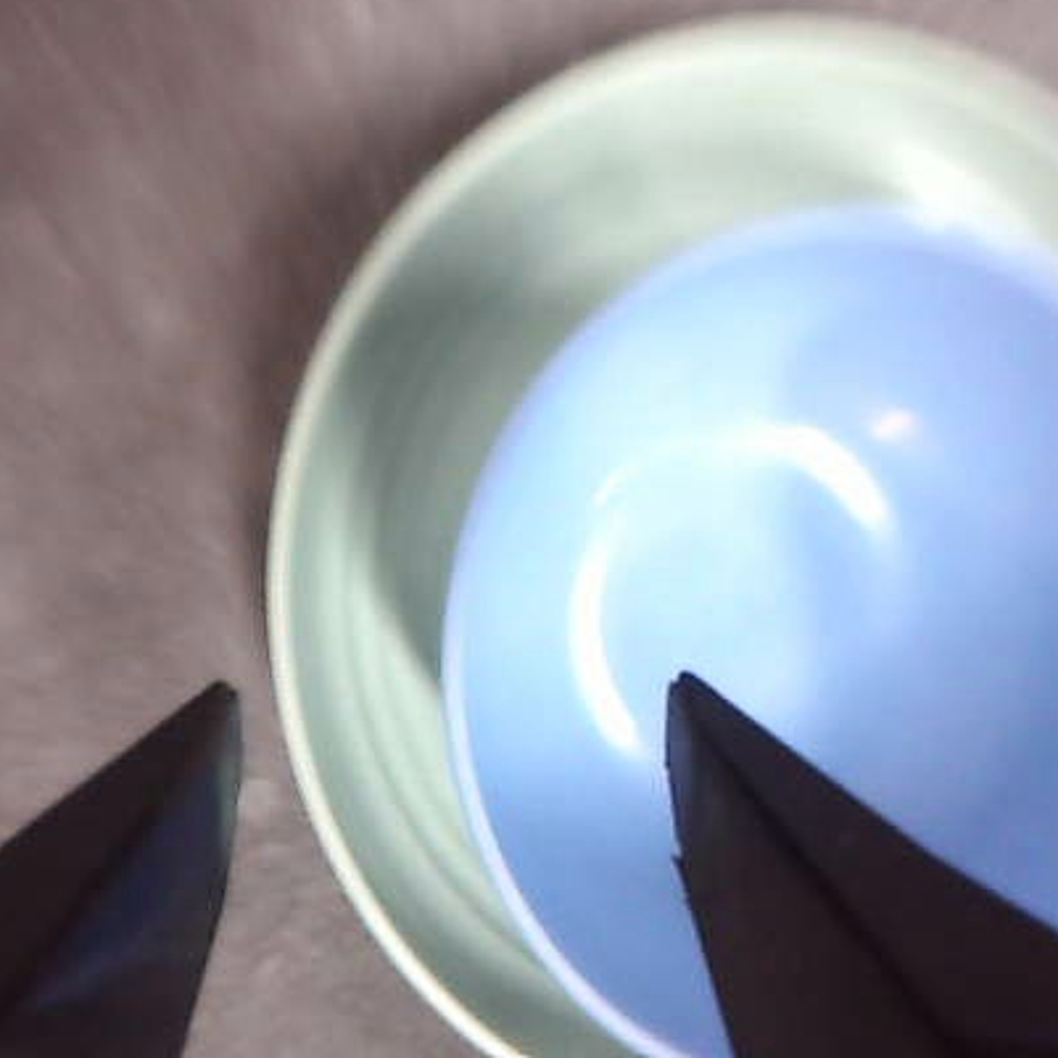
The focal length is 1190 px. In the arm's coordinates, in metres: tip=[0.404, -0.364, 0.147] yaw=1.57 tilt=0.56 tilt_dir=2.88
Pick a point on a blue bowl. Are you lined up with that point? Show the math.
Blue bowl: at (874, 476)
Spot straight below the gripper: (379, 682)
Gap right in the image ≈ 0.102 m
Gap up in the image ≈ 0.040 m
Image right, in the arm's axes = (cos(yaw), sin(yaw)) = (cos(1.57), sin(1.57)) = (0.001, 1.000)
Image up, in the arm's axes = (-sin(yaw), cos(yaw)) = (-1.000, 0.001)
Move = gap right · image right + gap up · image up = 0.102 · (0.001, 1.000) + 0.040 · (-1.000, 0.001) = (-0.040, 0.102) m
New position = tip + move = (0.404, -0.364) + (-0.040, 0.102) = (0.364, -0.262) m
Distance to move = √((-0.040)² + 0.102²) = 0.110 m
Lined up (within 0.02 m)? 0.110 ≥ 0.02, so no
